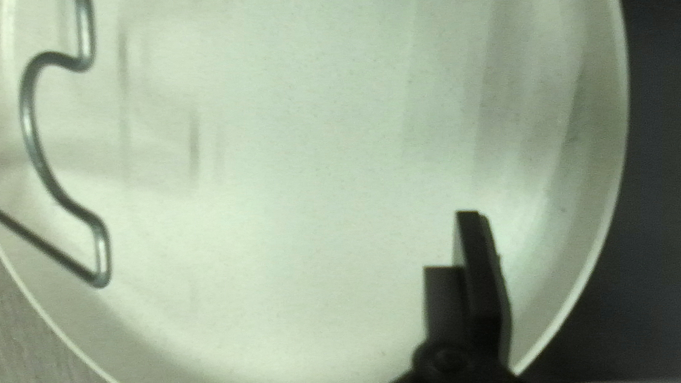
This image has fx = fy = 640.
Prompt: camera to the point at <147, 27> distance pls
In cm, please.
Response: roughly 28.5 centimeters

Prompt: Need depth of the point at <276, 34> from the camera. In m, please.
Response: roughly 0.268 meters

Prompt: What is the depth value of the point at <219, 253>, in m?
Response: roughly 0.293 meters

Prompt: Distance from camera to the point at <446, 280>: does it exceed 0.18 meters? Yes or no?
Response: no

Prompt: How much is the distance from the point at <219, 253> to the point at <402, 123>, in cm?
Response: roughly 10.4 centimeters

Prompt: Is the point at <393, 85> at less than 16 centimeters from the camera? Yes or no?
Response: no

